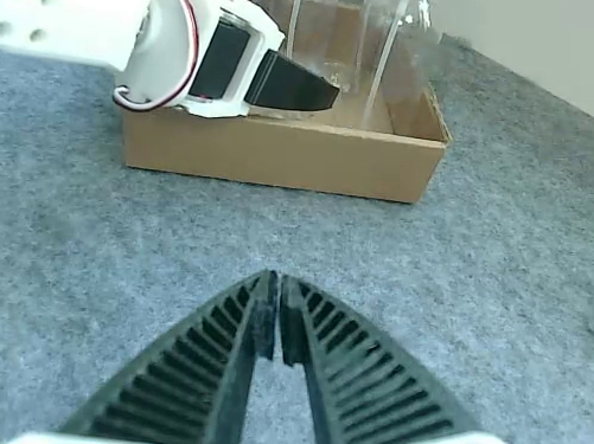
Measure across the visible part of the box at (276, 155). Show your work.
Actual span ≈ 13.1 cm
Opposite edges: (187, 174), (442, 120)
Apparent span = √((442 - 187)² + (174 - 120)²) = 261 px
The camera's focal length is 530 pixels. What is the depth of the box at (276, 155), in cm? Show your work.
Distance from the camera = focal length × actual span / apparent span = 530 × 13.1 / 261 = 26.6 cm
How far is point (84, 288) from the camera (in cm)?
20.5
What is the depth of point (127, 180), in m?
0.25
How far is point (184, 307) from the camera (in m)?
0.21
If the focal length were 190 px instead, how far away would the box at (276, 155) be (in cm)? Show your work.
Distance from the camera = focal length × actual span / apparent span = 190 × 13.1 / 261 = 9.5 cm
